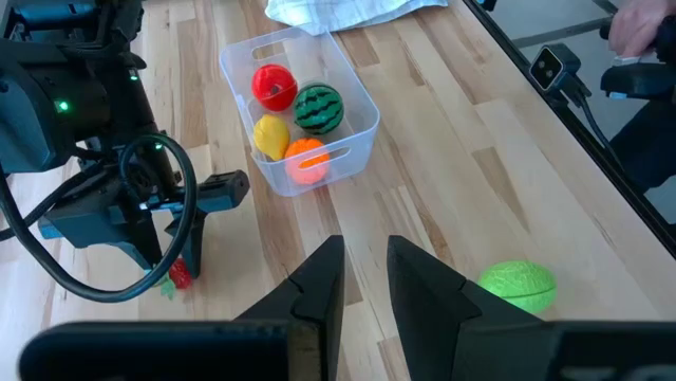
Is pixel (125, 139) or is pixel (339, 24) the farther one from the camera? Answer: pixel (339, 24)
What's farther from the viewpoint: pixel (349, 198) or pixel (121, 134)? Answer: pixel (349, 198)
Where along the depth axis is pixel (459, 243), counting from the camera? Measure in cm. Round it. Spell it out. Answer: thirty-seven centimetres
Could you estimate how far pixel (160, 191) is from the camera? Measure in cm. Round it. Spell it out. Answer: twenty-seven centimetres
